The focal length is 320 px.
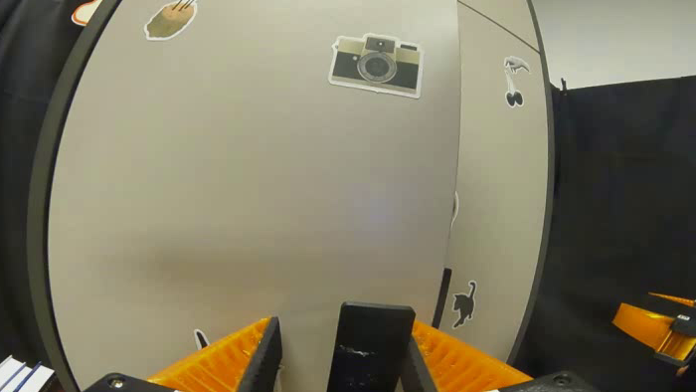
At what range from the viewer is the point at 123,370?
11.8cm

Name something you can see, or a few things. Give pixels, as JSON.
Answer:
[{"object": "brown sticker", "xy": [172, 16]}]

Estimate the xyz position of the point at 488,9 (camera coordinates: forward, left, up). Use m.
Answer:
(0.324, -0.192, 0.278)

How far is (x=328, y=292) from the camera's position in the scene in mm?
145

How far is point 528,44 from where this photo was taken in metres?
0.342

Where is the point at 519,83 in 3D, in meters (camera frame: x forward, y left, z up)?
(0.324, -0.211, 0.153)

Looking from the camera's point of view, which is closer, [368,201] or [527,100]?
[368,201]

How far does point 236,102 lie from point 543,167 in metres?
0.343

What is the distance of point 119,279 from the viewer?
0.123 meters

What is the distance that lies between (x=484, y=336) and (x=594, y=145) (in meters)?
0.949

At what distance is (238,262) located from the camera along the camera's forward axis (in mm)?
137

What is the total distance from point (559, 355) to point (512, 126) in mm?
819

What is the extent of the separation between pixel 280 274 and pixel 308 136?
0.074m

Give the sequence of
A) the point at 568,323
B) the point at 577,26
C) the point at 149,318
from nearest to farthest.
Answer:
the point at 149,318, the point at 568,323, the point at 577,26

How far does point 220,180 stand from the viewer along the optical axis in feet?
0.450

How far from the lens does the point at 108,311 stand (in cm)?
11.9

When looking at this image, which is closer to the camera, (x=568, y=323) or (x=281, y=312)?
(x=281, y=312)

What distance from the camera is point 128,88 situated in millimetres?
129
